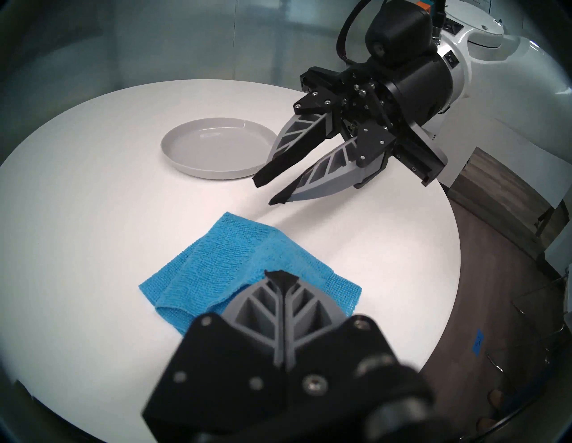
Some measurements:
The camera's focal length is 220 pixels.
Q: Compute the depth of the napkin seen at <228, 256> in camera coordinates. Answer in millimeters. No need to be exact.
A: 194 millimetres
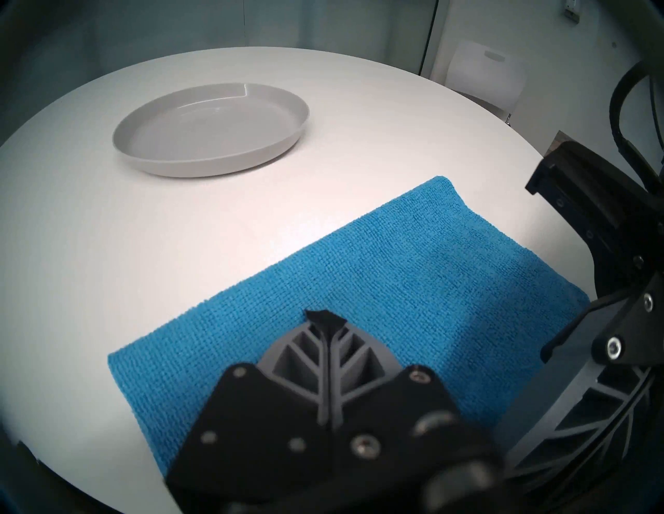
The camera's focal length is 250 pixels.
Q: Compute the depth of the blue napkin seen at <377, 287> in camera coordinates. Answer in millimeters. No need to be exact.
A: 131 millimetres
